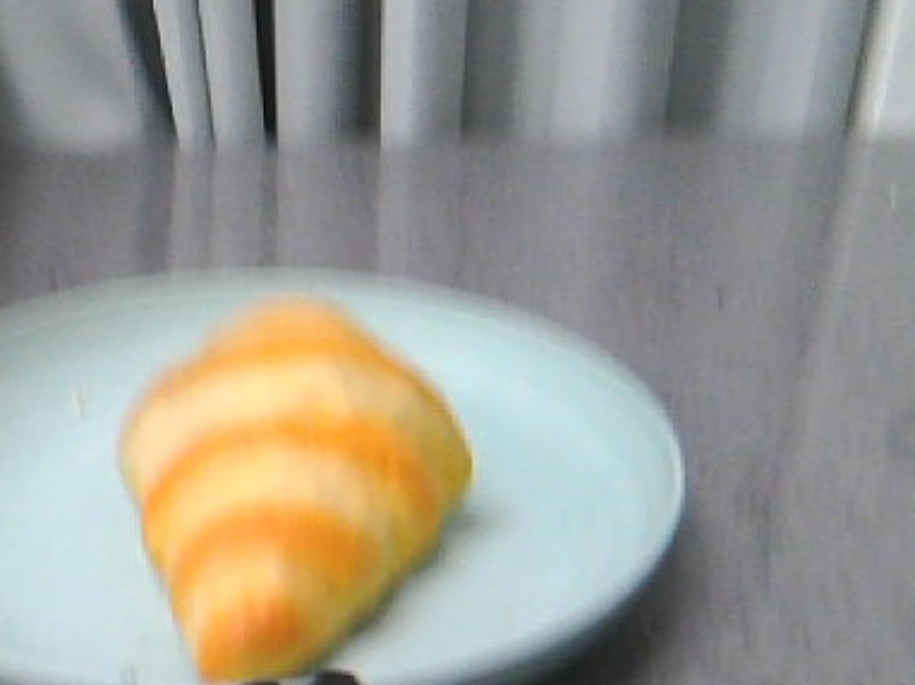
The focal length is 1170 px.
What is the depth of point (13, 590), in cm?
27.2
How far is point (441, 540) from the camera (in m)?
0.291
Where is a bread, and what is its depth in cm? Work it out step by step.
Pixel: (293, 465)
Opposite edges: (168, 592), (400, 360)
Apparent span = sqrt((400 - 168)^2 + (592 - 360)^2) = 328 px
Physical span: about 7.7 cm
Distance from the camera = focal length * physical span / apparent span = 1170 * 7.7 / 328 = 27.5 cm
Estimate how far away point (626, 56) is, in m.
0.648
